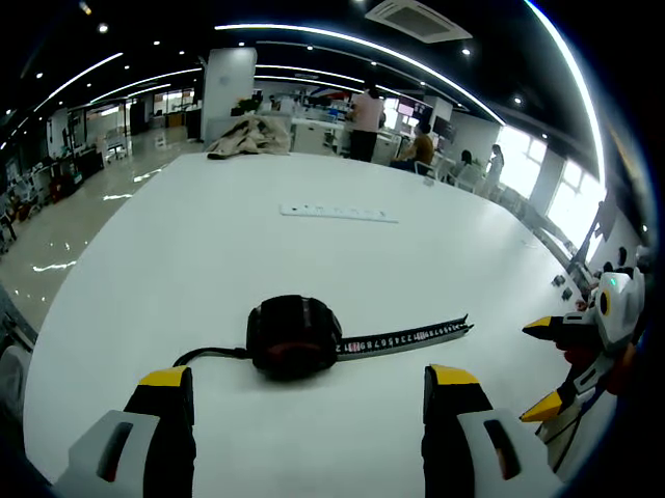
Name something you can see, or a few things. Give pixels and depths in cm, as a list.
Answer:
- case (294,334): 16.8 cm
- black strap (214,353): 21.3 cm

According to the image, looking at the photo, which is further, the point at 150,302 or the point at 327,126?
the point at 327,126

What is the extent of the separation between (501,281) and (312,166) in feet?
2.42

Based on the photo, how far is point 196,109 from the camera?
145.07 inches

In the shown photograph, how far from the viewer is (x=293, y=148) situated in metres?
2.70

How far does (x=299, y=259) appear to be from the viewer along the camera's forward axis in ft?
1.17

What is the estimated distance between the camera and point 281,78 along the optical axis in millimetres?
4429

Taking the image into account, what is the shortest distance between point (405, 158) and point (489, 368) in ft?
10.27

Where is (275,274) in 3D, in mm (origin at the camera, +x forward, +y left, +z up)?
(323, 64, -17)

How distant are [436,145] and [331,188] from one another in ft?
12.65

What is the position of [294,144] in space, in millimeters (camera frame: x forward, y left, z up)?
(2675, 327, 1609)

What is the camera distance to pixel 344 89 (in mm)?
4770

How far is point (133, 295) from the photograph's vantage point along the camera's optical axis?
237mm

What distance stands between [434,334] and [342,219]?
316 mm

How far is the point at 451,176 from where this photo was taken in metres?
2.92

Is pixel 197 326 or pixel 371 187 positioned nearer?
pixel 197 326

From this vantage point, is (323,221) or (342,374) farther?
(323,221)

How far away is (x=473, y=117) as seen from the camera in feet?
13.03
